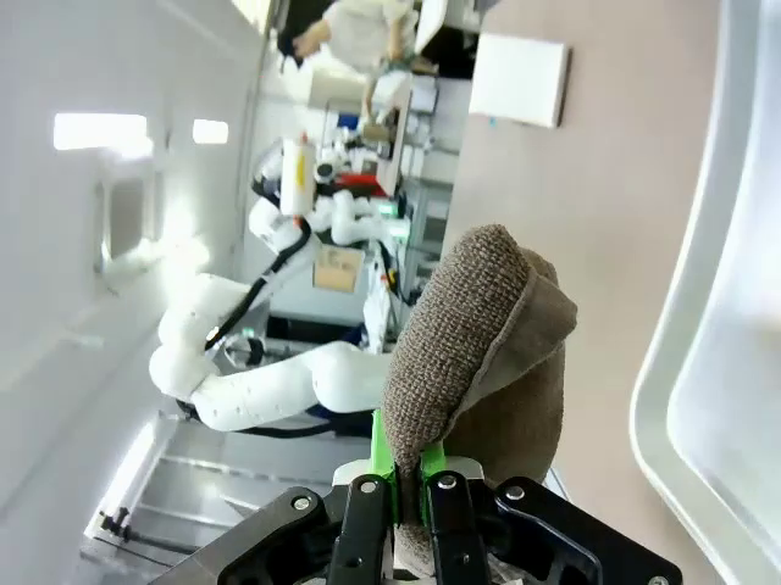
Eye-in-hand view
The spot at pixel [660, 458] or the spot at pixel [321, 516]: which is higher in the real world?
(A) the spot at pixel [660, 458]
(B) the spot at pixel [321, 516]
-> B
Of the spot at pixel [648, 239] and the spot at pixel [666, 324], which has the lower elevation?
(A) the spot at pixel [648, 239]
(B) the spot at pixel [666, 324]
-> A
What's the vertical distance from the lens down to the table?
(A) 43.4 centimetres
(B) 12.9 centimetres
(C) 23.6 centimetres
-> C
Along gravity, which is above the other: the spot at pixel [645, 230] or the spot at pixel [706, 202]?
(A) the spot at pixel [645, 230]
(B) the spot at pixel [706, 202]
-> B
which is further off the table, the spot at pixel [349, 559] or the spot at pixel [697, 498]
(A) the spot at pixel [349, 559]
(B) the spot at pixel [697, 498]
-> A
